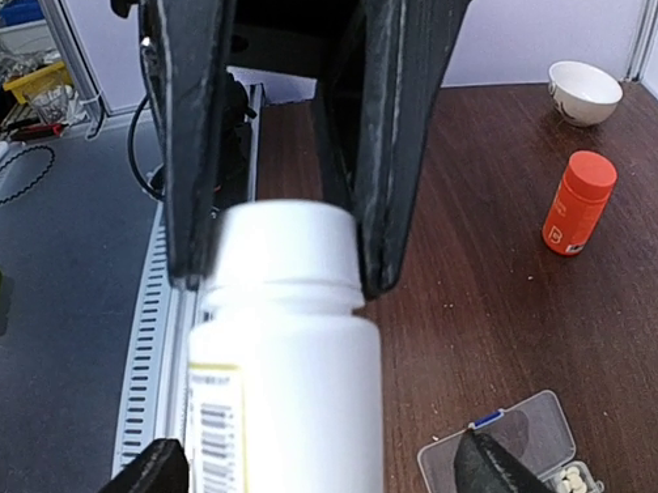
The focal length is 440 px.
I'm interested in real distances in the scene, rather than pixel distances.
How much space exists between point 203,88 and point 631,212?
0.571 m

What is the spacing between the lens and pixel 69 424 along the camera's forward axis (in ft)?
1.189

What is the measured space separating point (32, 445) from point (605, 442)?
1.773ft

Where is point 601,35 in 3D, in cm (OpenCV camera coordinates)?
(50.3, -37.7, 64.5)

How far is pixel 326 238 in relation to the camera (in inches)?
2.67

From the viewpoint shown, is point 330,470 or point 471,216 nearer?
point 330,470

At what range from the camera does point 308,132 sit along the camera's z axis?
609 millimetres

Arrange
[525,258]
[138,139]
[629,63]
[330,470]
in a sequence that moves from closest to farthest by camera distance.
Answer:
1. [330,470]
2. [525,258]
3. [138,139]
4. [629,63]

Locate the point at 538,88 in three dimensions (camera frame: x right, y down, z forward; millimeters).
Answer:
(348, -257, 647)

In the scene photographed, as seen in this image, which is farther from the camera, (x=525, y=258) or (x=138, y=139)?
(x=138, y=139)

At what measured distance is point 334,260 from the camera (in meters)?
0.067

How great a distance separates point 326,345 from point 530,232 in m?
0.467

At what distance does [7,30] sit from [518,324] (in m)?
1.030

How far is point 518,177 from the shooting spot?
522 mm

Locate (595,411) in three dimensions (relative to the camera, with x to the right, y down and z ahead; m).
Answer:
(0.242, 0.151, 0.335)

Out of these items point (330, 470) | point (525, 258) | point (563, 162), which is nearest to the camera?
point (330, 470)

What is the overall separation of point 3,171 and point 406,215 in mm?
823

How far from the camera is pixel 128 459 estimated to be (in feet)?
1.119

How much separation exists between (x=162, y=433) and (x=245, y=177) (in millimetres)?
330

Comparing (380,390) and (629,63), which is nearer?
(380,390)

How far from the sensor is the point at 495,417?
325 millimetres

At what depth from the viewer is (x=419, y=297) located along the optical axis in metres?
0.431

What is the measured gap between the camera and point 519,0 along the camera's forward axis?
600 mm
